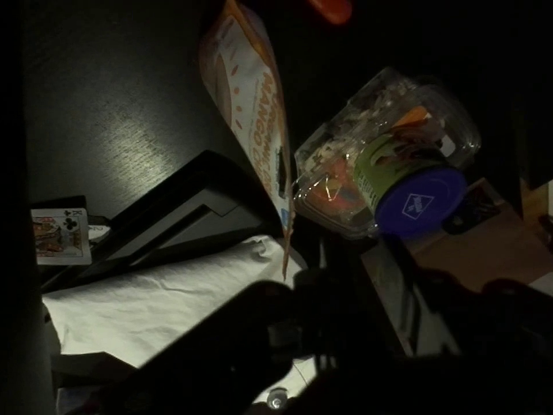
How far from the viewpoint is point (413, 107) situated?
389mm

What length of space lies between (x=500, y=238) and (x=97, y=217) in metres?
0.487

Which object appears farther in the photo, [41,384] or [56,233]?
[56,233]

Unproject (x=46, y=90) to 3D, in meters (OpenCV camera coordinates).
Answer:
(-0.193, -0.099, 0.362)

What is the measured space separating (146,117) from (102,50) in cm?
7.2

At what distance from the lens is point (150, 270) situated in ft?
1.627

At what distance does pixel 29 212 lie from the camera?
0.368m

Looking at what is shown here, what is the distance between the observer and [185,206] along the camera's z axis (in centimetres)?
45.8

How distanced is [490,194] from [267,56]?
438 mm

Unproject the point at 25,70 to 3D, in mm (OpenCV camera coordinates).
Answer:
(-202, -111, 346)

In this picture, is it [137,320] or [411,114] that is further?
[137,320]

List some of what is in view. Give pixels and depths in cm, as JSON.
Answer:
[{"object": "pouch", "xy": [258, 115], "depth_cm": 27.1}]

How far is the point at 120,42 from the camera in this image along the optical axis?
0.349 meters

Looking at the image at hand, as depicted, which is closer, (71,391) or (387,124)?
(387,124)

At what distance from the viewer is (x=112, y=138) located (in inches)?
16.17

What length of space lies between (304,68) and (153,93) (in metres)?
0.143

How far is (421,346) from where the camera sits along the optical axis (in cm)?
12.7

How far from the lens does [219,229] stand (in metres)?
0.497
